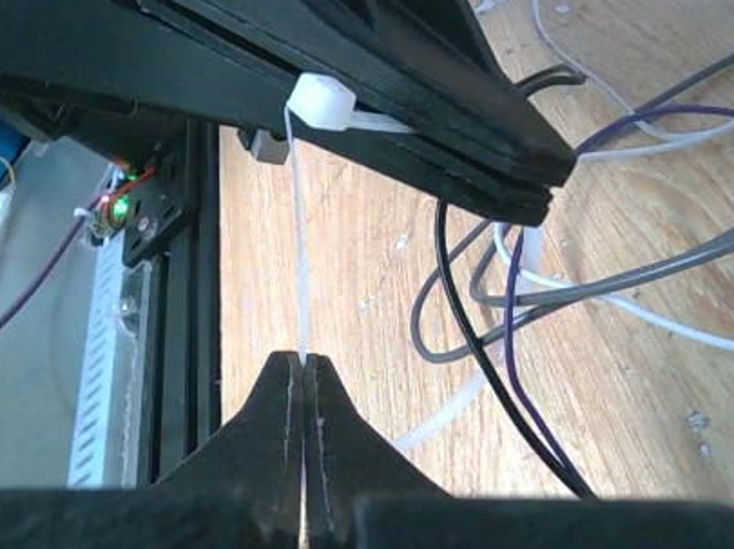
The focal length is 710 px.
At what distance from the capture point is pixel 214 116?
13.2 centimetres

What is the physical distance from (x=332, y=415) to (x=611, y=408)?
0.376ft

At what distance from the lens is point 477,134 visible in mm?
111

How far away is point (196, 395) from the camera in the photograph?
1.120 ft

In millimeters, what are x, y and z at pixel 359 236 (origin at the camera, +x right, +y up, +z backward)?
(-3, 16, -304)

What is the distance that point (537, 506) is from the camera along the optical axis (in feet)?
0.109

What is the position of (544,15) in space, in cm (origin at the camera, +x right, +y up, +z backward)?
(6.9, 10.1, -28.1)

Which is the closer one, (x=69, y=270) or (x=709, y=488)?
(x=709, y=488)

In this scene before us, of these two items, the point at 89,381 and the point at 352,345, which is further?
the point at 89,381

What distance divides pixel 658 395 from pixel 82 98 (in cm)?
15.6

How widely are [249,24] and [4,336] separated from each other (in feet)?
1.820

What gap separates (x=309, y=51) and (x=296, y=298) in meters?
0.205

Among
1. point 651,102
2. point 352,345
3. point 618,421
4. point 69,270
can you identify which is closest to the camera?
point 618,421

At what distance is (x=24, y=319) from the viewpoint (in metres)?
0.569

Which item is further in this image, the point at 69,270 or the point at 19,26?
the point at 69,270

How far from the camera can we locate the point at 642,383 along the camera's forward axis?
191 mm

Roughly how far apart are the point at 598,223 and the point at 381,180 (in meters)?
0.112

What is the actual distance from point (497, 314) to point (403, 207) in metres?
0.075

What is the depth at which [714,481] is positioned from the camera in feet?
0.554

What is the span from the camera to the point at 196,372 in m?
0.349

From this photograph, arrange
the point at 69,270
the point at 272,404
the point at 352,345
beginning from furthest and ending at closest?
the point at 69,270, the point at 352,345, the point at 272,404

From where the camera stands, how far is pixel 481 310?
0.241 m

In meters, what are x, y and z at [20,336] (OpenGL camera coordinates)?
(-0.278, -0.050, -0.554)
